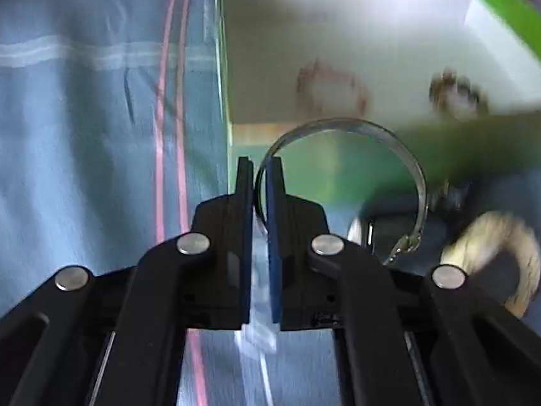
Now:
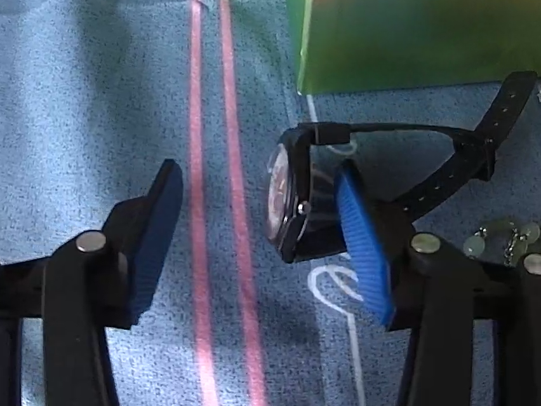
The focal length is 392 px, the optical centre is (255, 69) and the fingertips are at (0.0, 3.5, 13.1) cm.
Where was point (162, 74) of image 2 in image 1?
[136, 202]
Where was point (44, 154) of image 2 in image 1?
[56, 250]
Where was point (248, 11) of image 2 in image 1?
[197, 151]
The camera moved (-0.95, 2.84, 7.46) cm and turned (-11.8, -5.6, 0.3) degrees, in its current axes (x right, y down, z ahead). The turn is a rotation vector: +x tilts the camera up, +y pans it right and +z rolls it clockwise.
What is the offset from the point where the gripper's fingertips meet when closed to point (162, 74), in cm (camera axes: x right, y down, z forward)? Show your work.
Same point in image 1: (136, 202)
Lens distortion: too large to triangulate
Depth by eye ≈ 16.2 cm
Right of the camera = (x - centre x) × depth / focal length = (162 - 255) × 16.2 / 392 = -3.8 cm
Down from the camera = (y - centre y) × depth / focal length = (74 - 69) × 16.2 / 392 = 0.2 cm
Offset = (right, down, depth) - fingertips = (-3.8, 0.2, 16.2) - (0.0, 3.5, 13.1) = (-3.8, -3.3, 3.1) cm
Between the fingers? no
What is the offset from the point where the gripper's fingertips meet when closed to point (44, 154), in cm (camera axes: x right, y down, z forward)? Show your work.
Same point in image 1: (56, 250)
Lens distortion: too large to triangulate
Depth by eye ≈ 13.8 cm
Right of the camera ≈ -8.4 cm
Down from the camera ≈ 3.4 cm
Offset = (right, down, depth) - fingertips = (-8.4, 3.4, 13.8) - (0.0, 3.5, 13.1) = (-8.4, -0.1, 0.7) cm
Between the fingers? no
